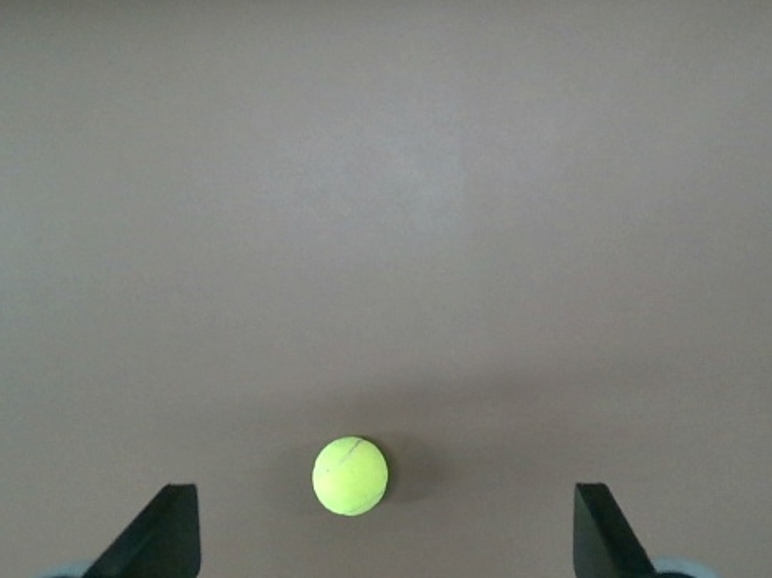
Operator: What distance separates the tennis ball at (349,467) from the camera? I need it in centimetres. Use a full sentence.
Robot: The camera sees the tennis ball at (349,467) at a depth of 55.3 centimetres.
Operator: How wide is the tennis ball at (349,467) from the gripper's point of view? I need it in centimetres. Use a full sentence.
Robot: Width-wise, the tennis ball at (349,467) comes in at 6.5 centimetres.
